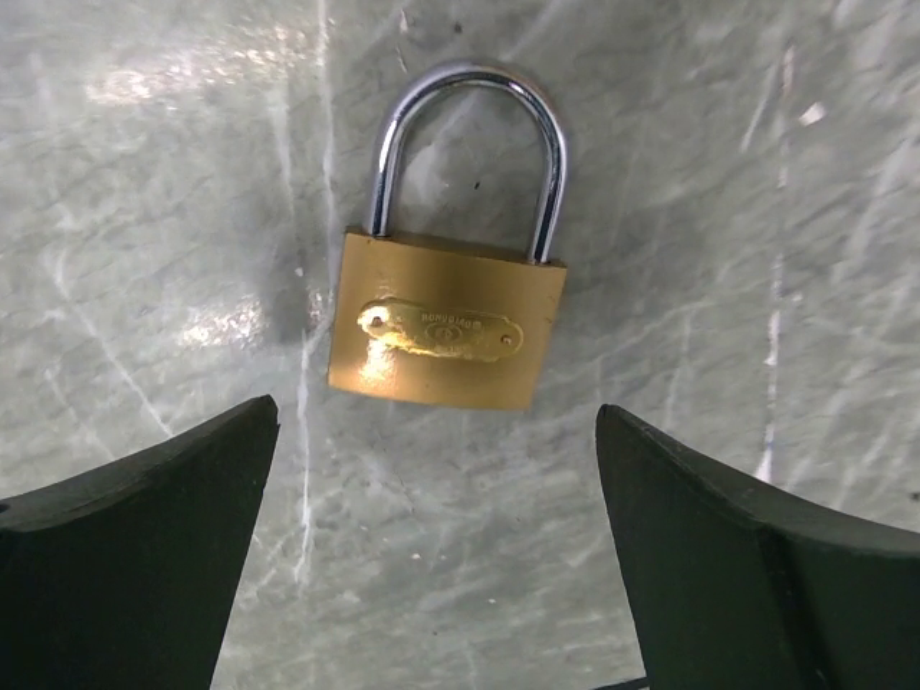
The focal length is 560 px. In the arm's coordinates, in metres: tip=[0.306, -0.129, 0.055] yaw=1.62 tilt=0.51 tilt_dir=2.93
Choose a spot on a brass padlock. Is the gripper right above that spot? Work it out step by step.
Brass padlock: at (442, 319)
Going straight down, the gripper lands at: (427, 372)
Offset right in the picture ~ 0.005 m
Offset up in the picture ~ 0.017 m
Picture right, in the arm's axes = (cos(yaw), sin(yaw)) = (cos(1.62), sin(1.62)) = (-0.049, 0.999)
Picture up, in the arm's axes = (-sin(yaw), cos(yaw)) = (-0.999, -0.049)
Move = offset right * picture right + offset up * picture up = 0.005 * (-0.049, 0.999) + 0.017 * (-0.999, -0.049) = (-0.017, 0.004) m
Goal = tip + move = (0.306, -0.129) + (-0.017, 0.004) = (0.289, -0.125) m
Distance to move = sqrt((-0.017)**2 + 0.004**2) = 0.017 m
Lined up (within 0.02 m)? 0.017 < 0.02, so yes
